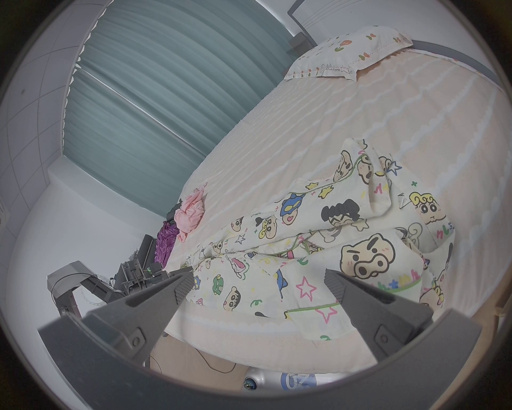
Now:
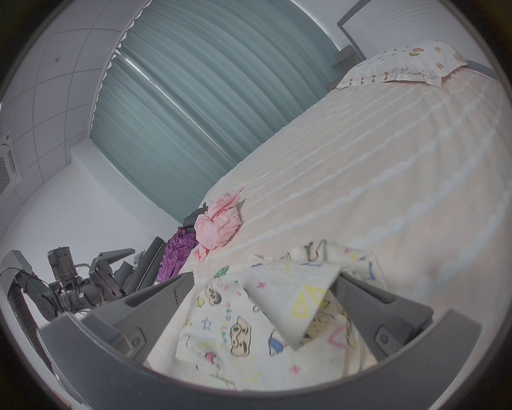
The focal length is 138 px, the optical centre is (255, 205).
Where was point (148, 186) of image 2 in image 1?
[128, 189]
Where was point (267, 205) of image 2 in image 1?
[217, 197]
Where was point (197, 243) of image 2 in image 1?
[178, 230]
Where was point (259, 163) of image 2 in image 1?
[219, 158]
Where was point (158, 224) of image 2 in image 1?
[144, 222]
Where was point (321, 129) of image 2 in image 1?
[258, 130]
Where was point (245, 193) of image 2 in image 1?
[208, 187]
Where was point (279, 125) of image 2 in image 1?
[240, 115]
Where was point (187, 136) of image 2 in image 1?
[157, 136]
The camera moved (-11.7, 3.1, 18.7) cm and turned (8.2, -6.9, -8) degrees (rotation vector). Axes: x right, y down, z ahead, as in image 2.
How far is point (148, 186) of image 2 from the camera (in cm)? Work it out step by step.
Match in image 1: (128, 189)
Lens distortion: too large to triangulate
Depth: about 192.0 cm
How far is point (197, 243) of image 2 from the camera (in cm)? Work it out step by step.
Match in image 1: (178, 230)
Lens distortion: too large to triangulate
Depth: about 56.9 cm
